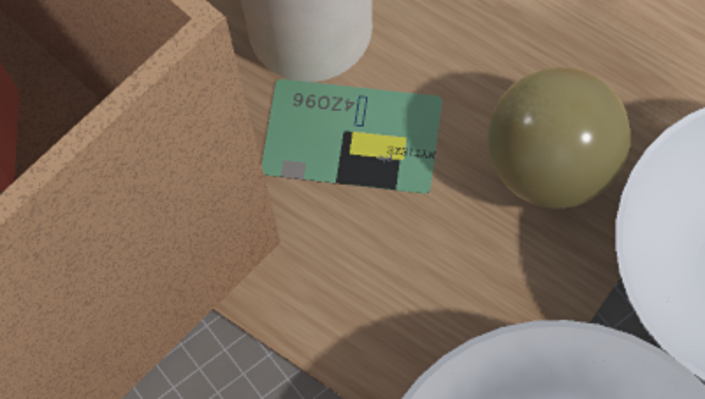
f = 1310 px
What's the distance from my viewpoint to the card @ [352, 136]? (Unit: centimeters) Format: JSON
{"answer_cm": 66.4}

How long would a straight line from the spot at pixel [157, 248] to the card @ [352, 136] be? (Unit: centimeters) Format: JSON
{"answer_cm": 16.5}

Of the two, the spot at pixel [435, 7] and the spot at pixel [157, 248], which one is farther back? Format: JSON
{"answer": "spot at pixel [435, 7]"}

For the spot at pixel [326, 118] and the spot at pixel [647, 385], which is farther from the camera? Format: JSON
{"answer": "spot at pixel [326, 118]"}

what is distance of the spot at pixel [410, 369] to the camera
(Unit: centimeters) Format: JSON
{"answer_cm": 61.9}

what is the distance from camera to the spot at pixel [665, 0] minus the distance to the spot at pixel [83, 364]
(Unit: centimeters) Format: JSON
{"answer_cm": 13.8}

